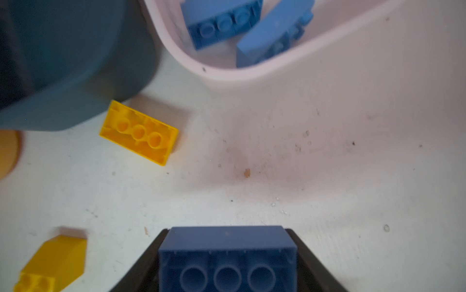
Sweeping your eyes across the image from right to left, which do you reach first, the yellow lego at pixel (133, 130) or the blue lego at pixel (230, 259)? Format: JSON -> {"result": "the blue lego"}
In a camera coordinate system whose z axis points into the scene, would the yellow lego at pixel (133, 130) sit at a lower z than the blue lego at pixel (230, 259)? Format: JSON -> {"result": "no"}
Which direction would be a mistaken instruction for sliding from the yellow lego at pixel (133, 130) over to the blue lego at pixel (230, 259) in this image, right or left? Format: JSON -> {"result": "left"}
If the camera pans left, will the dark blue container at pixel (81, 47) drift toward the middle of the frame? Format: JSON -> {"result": "yes"}
